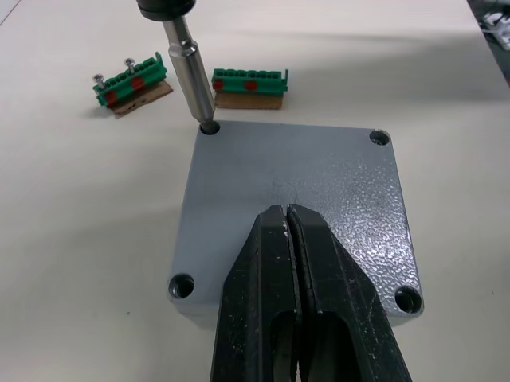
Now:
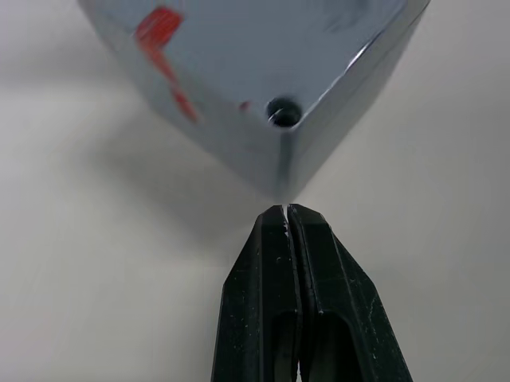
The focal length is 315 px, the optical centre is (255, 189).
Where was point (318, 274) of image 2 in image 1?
on the gripper
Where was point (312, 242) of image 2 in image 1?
on the gripper
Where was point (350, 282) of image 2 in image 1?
on the gripper
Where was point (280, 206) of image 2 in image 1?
on the gripper
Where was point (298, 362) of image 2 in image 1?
on the gripper
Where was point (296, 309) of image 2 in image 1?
on the gripper
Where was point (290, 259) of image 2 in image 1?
on the gripper
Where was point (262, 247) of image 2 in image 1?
on the gripper
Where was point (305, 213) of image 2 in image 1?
on the gripper
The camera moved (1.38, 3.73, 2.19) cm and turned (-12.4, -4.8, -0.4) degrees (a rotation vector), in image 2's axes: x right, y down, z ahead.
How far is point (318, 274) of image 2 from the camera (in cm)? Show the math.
In image 1: it moves with the camera, so can't triangulate
Depth ≈ 6.3 cm
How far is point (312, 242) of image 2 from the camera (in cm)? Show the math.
In image 1: it moves with the camera, so can't triangulate
Depth ≈ 7.0 cm
